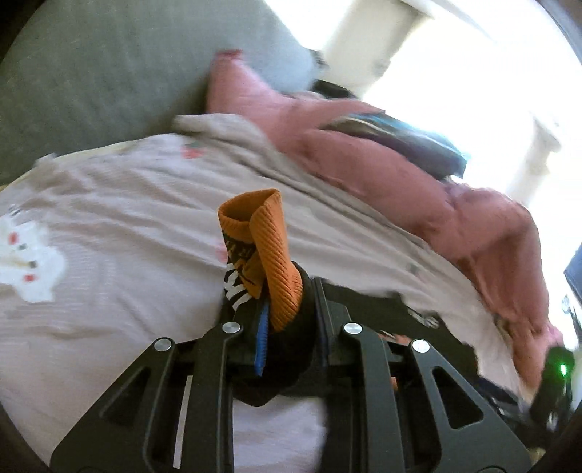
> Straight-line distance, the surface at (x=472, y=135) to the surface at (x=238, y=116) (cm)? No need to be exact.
309 centimeters
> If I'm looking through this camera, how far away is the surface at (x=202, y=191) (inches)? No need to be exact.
13 inches
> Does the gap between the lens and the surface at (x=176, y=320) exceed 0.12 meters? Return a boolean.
true
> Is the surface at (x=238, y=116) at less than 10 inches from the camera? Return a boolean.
false
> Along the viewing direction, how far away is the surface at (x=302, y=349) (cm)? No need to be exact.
9 centimeters
